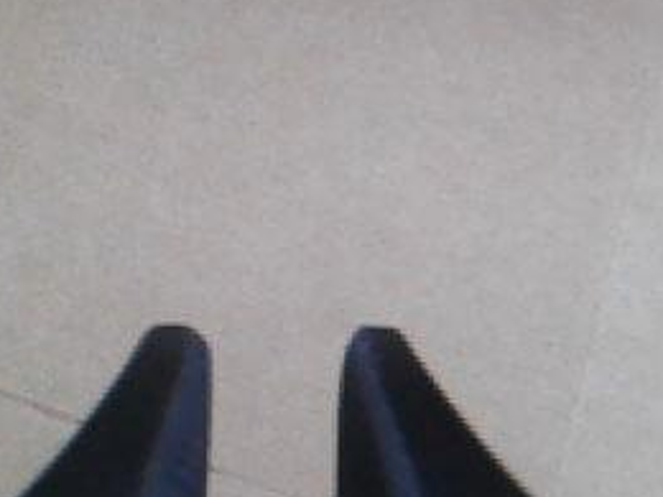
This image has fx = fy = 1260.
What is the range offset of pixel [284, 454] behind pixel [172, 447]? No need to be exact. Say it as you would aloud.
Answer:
Seventeen centimetres.
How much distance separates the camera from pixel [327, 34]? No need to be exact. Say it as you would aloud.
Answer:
Twenty-eight centimetres.
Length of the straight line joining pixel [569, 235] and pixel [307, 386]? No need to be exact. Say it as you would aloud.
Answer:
Six centimetres.
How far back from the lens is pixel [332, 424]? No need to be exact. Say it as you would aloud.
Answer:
Twenty-seven centimetres.
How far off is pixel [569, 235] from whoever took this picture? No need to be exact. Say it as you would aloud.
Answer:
Twenty-seven centimetres.
